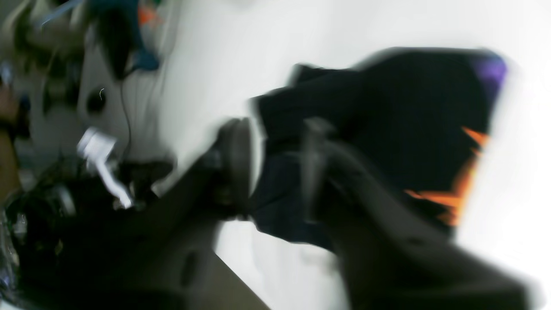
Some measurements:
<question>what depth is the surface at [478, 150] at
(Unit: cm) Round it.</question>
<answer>19</answer>
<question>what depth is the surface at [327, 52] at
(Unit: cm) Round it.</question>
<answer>29</answer>
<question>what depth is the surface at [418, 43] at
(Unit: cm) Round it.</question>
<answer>23</answer>
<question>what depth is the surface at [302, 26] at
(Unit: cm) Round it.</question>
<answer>32</answer>
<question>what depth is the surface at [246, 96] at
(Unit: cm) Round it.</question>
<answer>38</answer>
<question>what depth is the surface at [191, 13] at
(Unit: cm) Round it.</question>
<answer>49</answer>
